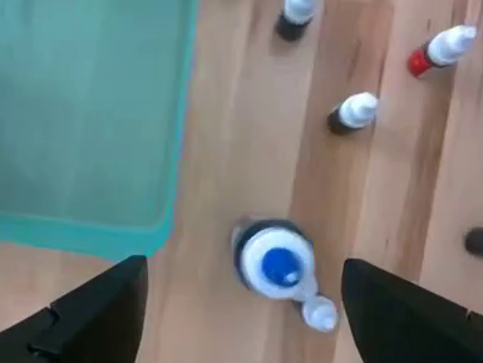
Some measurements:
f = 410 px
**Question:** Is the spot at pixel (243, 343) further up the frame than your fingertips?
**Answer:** No.

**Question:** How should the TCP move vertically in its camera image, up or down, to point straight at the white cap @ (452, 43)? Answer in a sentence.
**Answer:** It's up.

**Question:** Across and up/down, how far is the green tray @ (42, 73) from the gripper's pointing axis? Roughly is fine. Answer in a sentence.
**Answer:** Move 12 centimeters left and 5 centimeters up.

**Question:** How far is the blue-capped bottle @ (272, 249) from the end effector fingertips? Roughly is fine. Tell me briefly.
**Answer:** Something like 5 centimeters.

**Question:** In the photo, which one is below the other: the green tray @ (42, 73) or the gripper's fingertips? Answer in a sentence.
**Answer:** The gripper's fingertips appear below the green tray @ (42, 73) in the photo.

